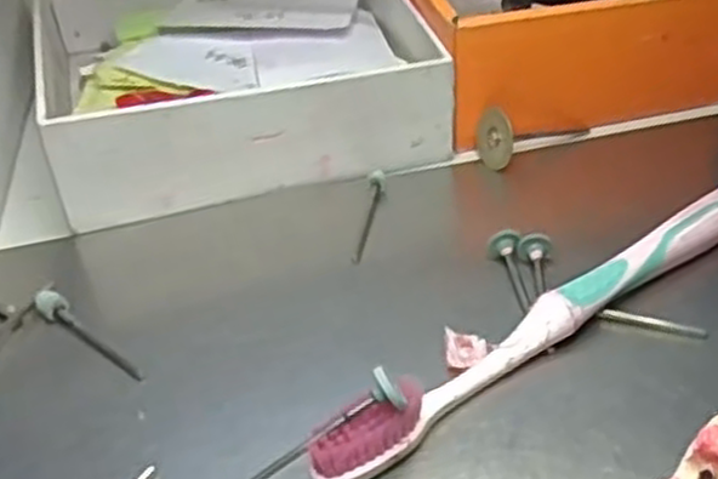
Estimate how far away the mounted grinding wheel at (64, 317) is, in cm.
24.1
